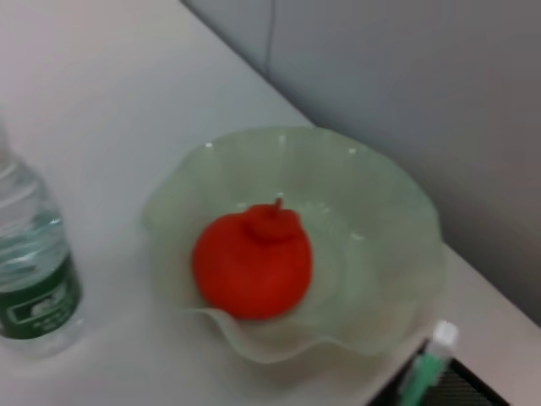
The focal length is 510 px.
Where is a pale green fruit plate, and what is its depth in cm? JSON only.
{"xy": [368, 219], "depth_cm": 42.9}
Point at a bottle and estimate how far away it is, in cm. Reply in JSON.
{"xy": [40, 287], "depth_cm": 29.3}
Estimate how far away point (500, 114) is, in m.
0.381
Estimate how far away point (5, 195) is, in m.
0.254
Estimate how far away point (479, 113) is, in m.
0.394
